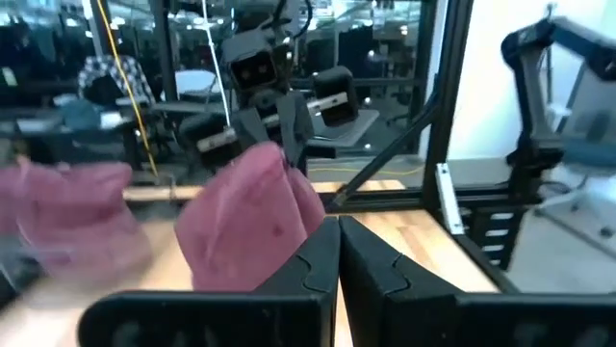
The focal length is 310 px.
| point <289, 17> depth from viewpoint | 0.35 m |
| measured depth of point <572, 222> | 2.69 m |
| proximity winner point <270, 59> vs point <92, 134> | Point <270, 59> |
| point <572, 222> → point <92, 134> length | 3.70 m |
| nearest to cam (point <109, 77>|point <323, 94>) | Point <323, 94> |
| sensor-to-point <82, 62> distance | 3.07 m |
